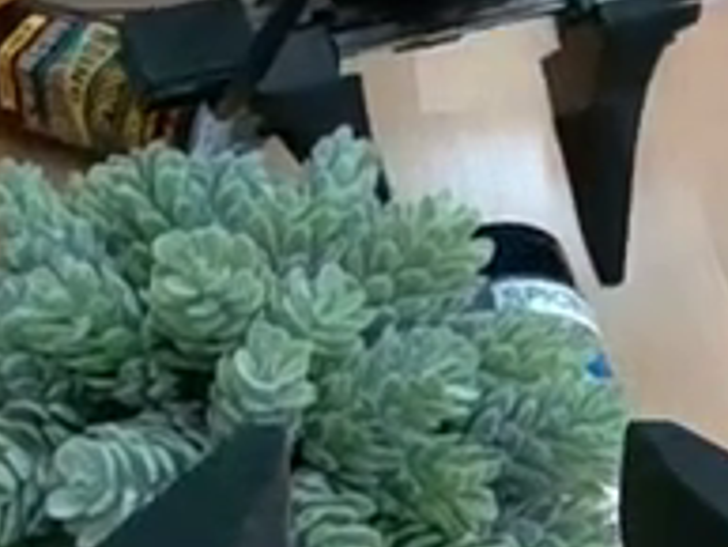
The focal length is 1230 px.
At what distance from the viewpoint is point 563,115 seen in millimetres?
360

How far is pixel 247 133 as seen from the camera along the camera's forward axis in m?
0.326

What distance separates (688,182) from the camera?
0.429 metres

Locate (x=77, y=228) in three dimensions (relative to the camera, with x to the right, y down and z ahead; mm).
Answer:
(-56, -9, 238)

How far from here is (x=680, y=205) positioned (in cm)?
42.1

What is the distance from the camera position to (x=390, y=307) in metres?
0.225

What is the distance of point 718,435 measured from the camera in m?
0.351

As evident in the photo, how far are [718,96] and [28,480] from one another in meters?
0.335

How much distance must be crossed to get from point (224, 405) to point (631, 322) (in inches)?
8.35

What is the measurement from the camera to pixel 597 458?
22.2cm

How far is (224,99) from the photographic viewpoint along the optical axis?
0.315 m

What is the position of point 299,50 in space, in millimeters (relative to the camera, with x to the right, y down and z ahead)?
(-17, -57, 318)

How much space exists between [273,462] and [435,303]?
13.1 centimetres

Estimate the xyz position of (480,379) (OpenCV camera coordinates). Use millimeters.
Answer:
(22, 20, 239)

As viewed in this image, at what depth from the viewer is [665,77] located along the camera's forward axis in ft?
1.553
